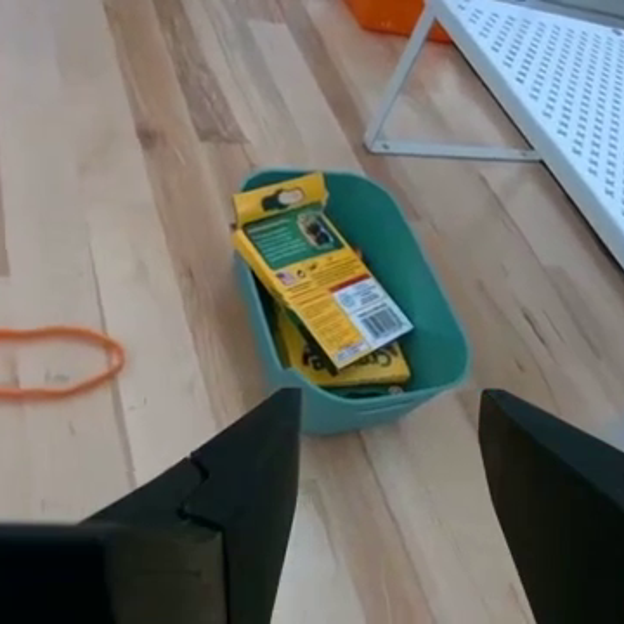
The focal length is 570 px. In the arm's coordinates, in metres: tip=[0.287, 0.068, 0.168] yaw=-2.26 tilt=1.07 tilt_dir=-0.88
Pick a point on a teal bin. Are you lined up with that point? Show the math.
Teal bin: pixel (363, 208)
Where the gripper would land if lowered vertically: (224, 612)
Error right in the image ≈ 0.051 m
Error up in the image ≈ 0.232 m
Image right, in the arm's axes = (cos(yaw), sin(yaw)) = (cos(-2.26), sin(-2.26)) = (-0.636, -0.772)
Image up, in the arm's axes = (-sin(yaw), cos(yaw)) = (0.772, -0.636)
Move = error right * image right + error up * image up = 0.051 * (-0.636, -0.772) + 0.232 * (0.772, -0.636) = (0.147, -0.187) m
New position = tip + move = (0.287, 0.068) + (0.147, -0.187) = (0.434, -0.119) m
Length of the move = sqrt(0.147^2 + (-0.187)^2) = 0.238 m
Lined up (within 0.02 m)? 0.238 >= 0.02, so no
